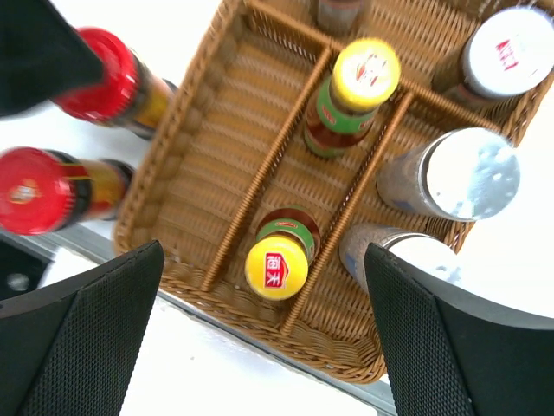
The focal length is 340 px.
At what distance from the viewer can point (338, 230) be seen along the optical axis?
0.311 m

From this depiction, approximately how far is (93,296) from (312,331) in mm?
300

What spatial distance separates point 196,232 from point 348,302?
18.3cm

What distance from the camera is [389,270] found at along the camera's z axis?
11.8 centimetres

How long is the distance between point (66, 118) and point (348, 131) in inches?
12.86

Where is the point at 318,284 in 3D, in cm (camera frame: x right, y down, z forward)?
(4.4, 7.8, 36.8)

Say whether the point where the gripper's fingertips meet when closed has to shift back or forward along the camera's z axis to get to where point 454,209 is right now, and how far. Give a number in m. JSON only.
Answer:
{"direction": "forward", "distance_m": 0.060}

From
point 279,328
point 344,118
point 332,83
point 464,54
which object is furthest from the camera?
point 279,328

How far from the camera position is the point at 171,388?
1.281ft

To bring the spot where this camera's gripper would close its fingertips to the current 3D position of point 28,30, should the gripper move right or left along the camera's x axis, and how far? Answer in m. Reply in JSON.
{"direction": "left", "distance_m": 0.110}

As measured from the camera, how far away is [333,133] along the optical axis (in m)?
0.236

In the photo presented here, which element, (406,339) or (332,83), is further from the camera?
(332,83)

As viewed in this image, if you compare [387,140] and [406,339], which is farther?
[387,140]

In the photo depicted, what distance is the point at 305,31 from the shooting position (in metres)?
0.298

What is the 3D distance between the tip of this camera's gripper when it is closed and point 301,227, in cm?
8.6

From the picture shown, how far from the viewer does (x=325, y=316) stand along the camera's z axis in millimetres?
370

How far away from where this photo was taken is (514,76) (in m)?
0.253

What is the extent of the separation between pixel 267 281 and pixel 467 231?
8.54 inches

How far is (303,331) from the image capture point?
353 mm

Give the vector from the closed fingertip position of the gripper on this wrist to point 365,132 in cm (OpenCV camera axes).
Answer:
(6.9, -7.4, 9.2)

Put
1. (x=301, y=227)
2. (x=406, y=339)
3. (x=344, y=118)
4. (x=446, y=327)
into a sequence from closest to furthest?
(x=446, y=327)
(x=406, y=339)
(x=344, y=118)
(x=301, y=227)

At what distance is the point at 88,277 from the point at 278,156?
26.3 cm

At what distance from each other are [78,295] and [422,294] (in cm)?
9.1

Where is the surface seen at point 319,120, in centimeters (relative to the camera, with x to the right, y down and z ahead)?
(3.0, -6.4, 23.5)

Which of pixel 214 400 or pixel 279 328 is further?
pixel 214 400

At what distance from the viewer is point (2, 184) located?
247 mm

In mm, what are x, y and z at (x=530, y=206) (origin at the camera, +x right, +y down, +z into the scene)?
(271, -7, 359)
